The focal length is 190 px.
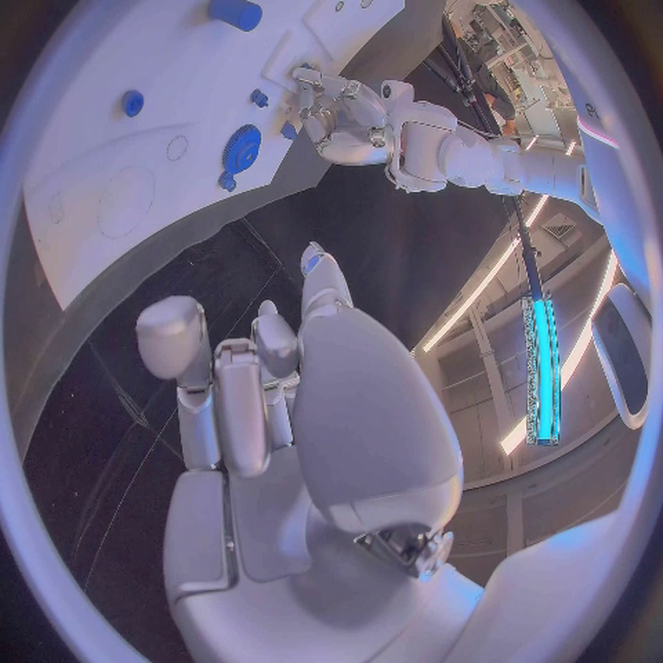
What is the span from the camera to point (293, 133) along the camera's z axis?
0.24 m

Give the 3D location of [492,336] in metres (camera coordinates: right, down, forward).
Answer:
(2.640, 0.070, 2.264)

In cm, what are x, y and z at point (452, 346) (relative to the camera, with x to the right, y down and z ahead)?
(212.3, 20.5, 271.4)

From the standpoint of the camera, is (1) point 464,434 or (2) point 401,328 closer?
(2) point 401,328

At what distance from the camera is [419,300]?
1232mm

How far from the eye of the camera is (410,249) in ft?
3.52

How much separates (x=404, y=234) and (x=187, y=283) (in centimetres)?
117.3

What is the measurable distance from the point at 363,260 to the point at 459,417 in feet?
8.63

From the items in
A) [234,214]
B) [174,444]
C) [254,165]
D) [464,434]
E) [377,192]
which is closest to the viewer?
[254,165]

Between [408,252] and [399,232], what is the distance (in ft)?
0.39

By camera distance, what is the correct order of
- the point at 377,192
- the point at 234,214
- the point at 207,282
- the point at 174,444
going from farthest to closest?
the point at 377,192, the point at 207,282, the point at 174,444, the point at 234,214

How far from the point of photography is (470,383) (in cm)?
234.2

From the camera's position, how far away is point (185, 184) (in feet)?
0.51

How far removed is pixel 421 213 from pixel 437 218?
110 mm

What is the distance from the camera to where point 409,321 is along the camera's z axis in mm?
1321

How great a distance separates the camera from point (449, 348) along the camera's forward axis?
2.73m

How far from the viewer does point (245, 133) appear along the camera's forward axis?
0.17 meters

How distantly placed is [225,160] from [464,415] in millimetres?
3333

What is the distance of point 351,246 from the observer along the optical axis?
109.7 centimetres

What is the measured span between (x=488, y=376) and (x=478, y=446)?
0.84 metres

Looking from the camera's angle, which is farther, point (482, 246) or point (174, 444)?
point (482, 246)

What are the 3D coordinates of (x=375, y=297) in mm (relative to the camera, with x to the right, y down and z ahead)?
(338, -183, 1253)

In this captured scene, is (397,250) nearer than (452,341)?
Yes
